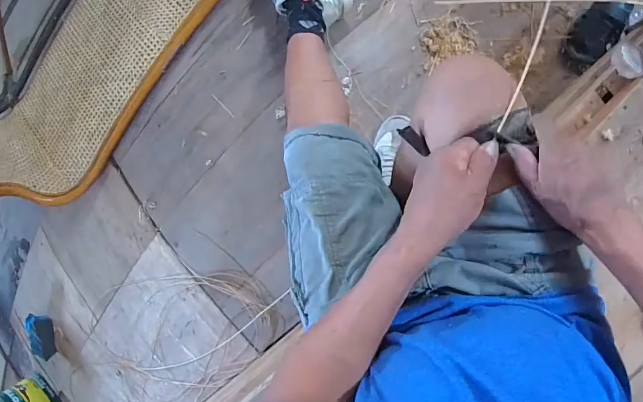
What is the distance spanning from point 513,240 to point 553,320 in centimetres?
8.7

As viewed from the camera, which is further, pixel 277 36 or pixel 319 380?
pixel 277 36

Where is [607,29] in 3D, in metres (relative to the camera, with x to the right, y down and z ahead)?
(0.556, -0.355, 0.587)

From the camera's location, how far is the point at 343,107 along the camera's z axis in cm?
63.9

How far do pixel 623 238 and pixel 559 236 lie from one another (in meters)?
0.084

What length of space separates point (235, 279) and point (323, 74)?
507mm

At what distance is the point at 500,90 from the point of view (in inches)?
13.68

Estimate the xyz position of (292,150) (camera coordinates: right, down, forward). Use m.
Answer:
(-0.042, -0.069, 0.547)

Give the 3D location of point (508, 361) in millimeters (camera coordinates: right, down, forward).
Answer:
(136, 125, 259)

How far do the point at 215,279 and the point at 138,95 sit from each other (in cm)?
48.9

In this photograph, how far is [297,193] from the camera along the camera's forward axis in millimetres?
525

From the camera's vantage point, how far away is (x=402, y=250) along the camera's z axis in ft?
1.041

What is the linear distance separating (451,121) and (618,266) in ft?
0.687

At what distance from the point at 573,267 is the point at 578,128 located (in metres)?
0.257

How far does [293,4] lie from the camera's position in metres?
0.691

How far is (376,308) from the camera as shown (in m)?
0.324

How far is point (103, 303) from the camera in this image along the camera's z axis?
3.425 feet

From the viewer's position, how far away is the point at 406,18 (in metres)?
0.740

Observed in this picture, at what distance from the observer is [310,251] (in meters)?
0.490
